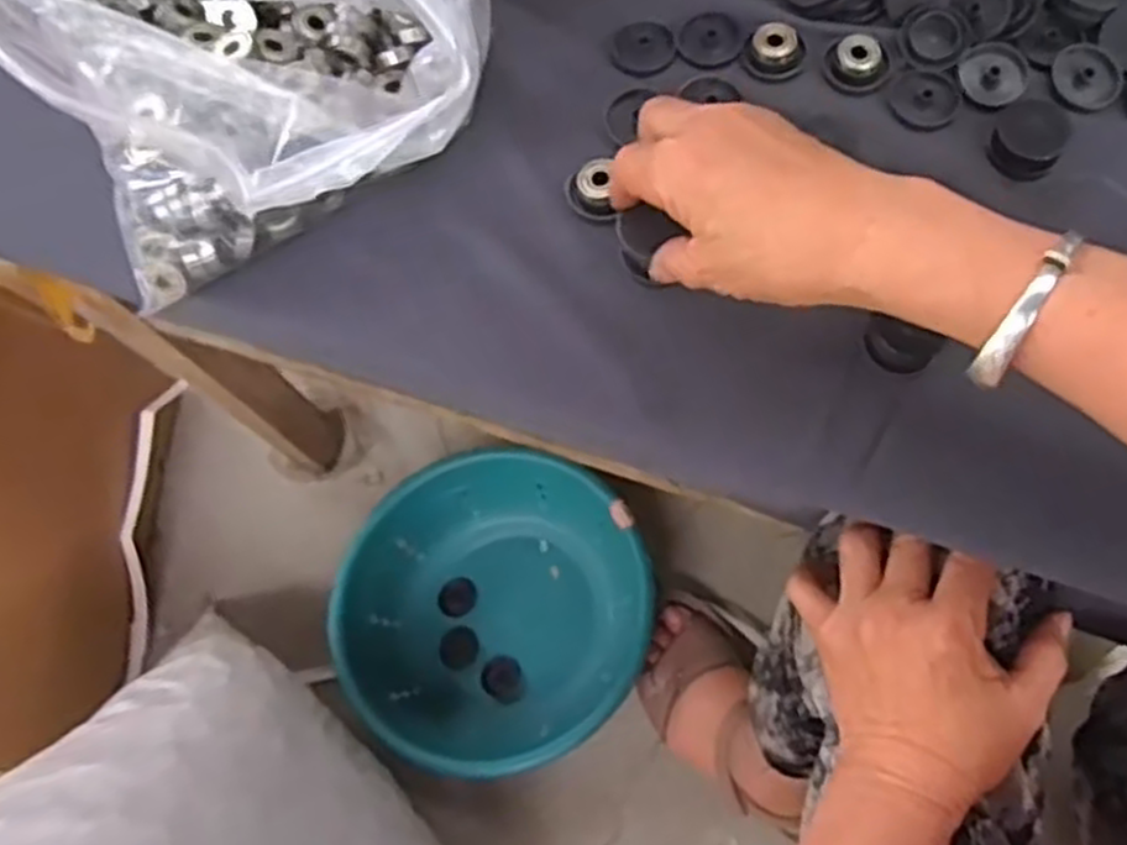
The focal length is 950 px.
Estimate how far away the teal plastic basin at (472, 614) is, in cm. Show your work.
Edges: (327, 608), (658, 608)
Real span ≈ 28.6 cm
Apparent span = 658 - 327 = 331 px
Distance from the camera = focal length * real span / apparent span = 950 * 28.6 / 331 = 82.1 cm
